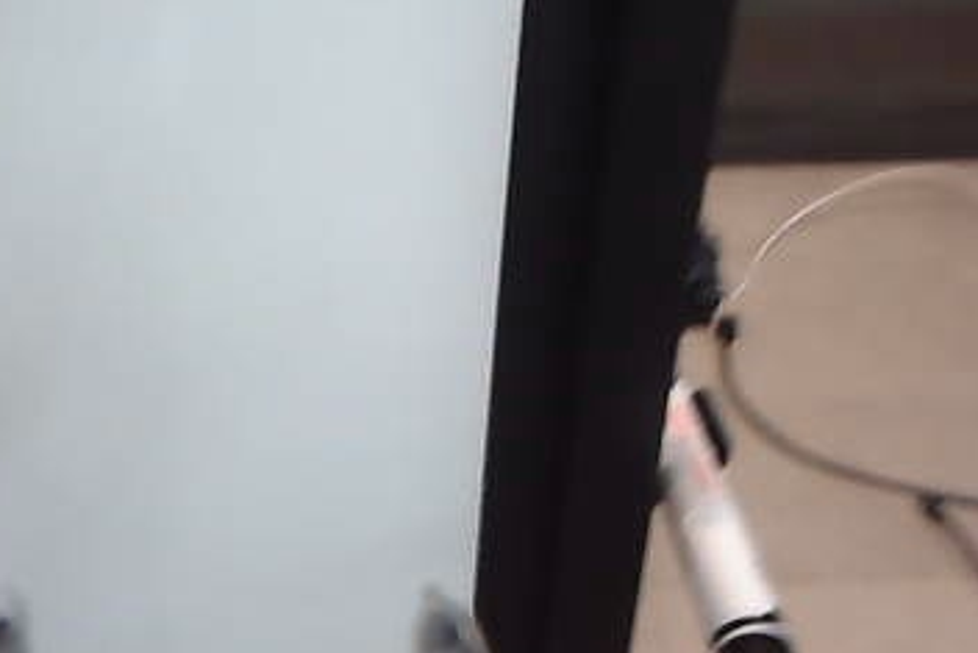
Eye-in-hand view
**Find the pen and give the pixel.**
(718, 540)

